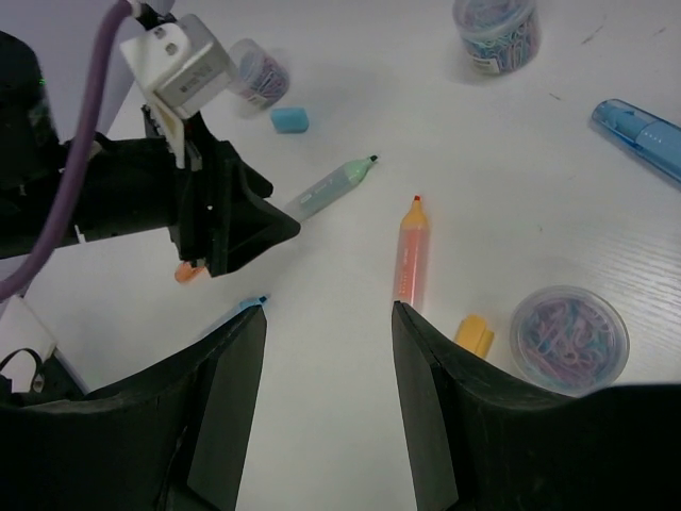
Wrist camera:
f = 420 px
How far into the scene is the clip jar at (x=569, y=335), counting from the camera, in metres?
Approx. 0.223 m
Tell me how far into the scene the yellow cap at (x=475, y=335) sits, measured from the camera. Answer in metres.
Approx. 0.281 m
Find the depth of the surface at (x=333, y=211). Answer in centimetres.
Approx. 39.5 cm
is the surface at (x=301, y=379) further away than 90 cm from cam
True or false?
False
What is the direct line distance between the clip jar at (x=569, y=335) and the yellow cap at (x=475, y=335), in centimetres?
Approx. 6.8 cm
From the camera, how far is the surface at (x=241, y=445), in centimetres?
Approx. 11.2 cm
